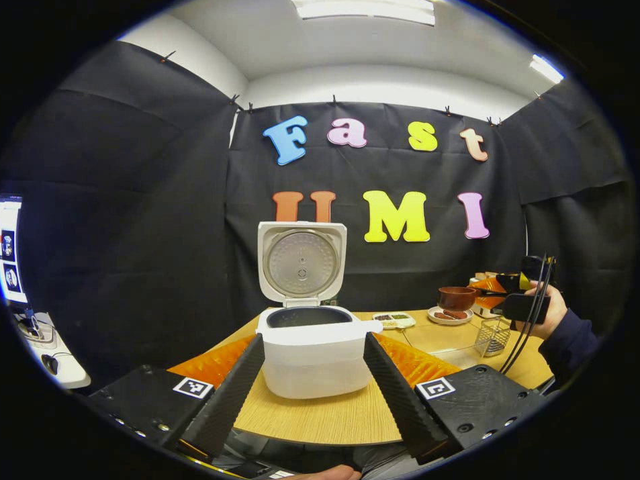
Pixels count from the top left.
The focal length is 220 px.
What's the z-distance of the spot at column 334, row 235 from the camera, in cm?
around 55.7 cm
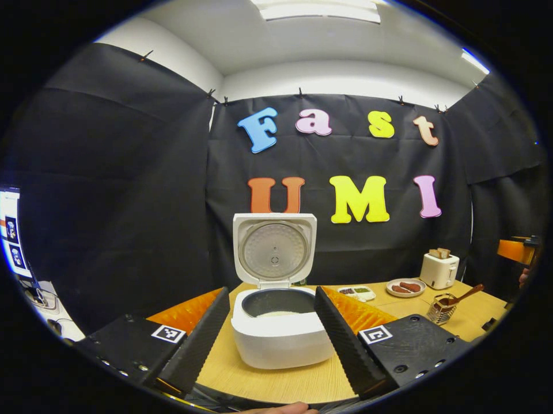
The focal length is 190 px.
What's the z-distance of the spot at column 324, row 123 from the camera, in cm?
around 100.9 cm
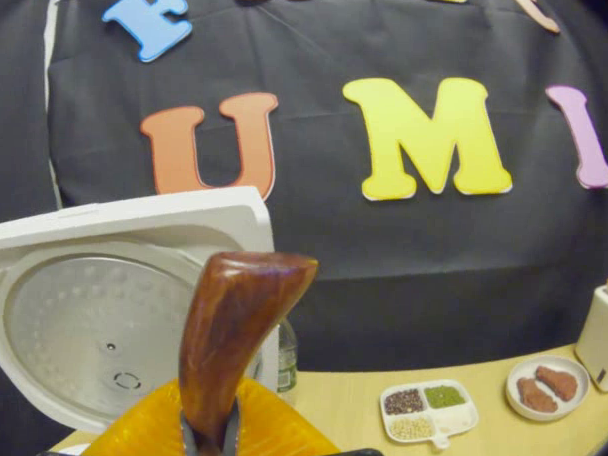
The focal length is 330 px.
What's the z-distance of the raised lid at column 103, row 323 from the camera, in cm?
around 16.2 cm
